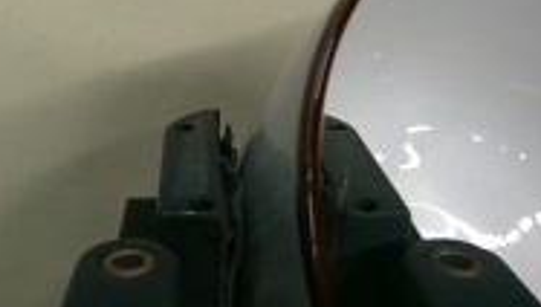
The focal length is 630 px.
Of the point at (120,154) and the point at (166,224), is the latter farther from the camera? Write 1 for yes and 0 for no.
0
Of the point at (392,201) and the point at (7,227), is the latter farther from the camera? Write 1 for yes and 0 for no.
1
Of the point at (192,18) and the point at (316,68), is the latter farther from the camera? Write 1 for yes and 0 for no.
0
